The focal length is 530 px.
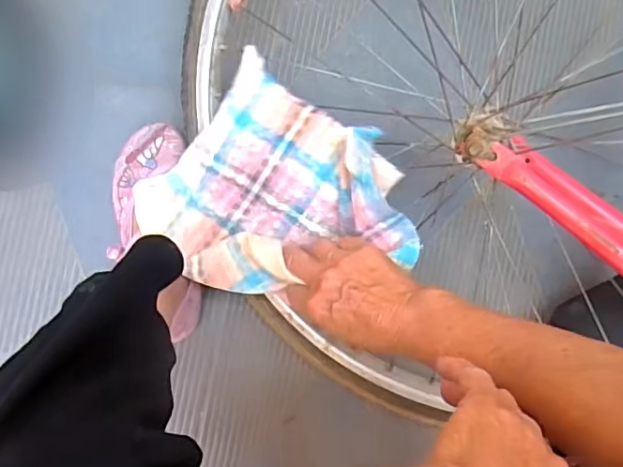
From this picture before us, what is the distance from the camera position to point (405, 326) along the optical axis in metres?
0.383

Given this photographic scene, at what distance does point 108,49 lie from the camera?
619 millimetres

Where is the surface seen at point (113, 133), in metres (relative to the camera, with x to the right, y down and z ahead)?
(-0.233, -0.117, 0.636)

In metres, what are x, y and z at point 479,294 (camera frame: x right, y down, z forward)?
(0.208, 0.076, 0.652)

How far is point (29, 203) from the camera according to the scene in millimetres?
605

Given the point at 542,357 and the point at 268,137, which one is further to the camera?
the point at 268,137

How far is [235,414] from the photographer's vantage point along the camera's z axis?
2.046ft

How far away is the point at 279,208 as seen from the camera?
1.703 feet

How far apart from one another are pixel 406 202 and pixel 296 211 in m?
0.203

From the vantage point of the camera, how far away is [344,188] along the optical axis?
1.581 feet

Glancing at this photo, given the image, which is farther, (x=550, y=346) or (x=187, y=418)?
(x=187, y=418)

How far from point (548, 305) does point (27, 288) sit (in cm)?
61.6

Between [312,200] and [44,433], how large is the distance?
1.083 feet

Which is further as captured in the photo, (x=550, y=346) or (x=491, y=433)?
(x=550, y=346)

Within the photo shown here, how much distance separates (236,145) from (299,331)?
218 millimetres

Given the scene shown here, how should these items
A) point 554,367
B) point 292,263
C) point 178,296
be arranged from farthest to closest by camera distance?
1. point 178,296
2. point 292,263
3. point 554,367

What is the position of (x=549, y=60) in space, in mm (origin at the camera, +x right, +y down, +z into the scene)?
(318, -231, 702)

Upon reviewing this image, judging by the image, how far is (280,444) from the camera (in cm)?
62.8

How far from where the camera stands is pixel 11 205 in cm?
60.7

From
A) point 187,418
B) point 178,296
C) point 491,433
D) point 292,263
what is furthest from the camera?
point 187,418

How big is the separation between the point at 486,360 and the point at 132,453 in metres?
0.211

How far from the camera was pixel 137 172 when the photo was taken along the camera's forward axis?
57.7 cm

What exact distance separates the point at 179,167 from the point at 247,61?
0.414 ft
